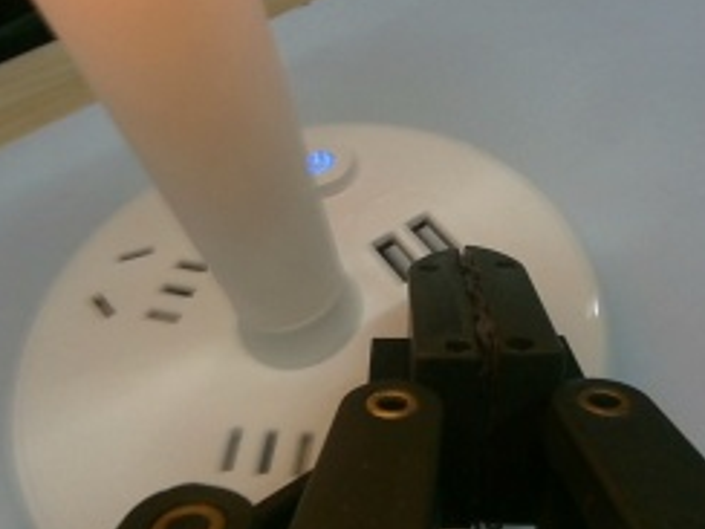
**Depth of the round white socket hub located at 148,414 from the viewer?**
116 millimetres.

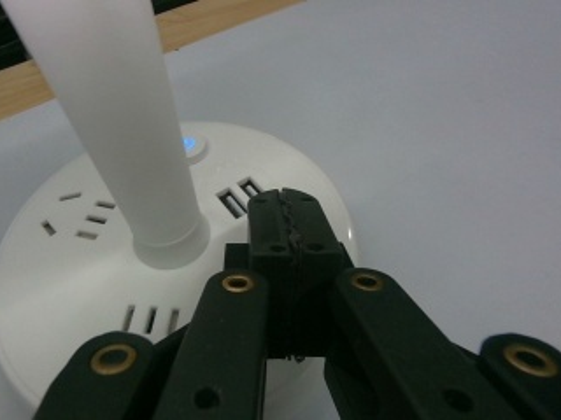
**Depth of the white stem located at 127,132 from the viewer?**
73 millimetres.

